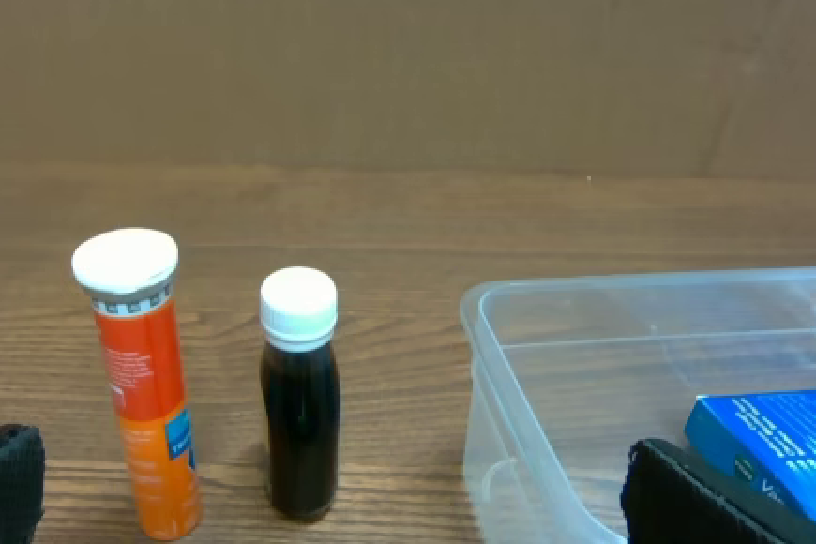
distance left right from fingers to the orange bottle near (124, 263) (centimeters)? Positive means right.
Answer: -6.7
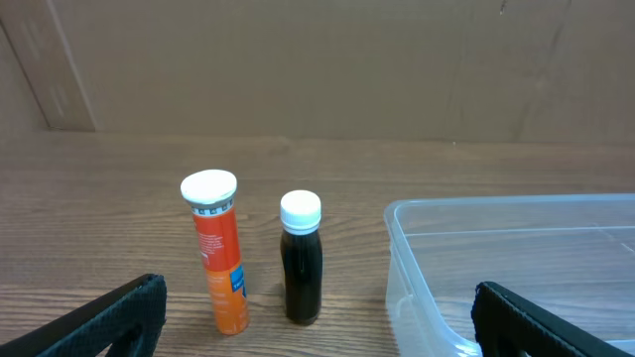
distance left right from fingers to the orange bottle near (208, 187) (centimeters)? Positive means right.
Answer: -6.8
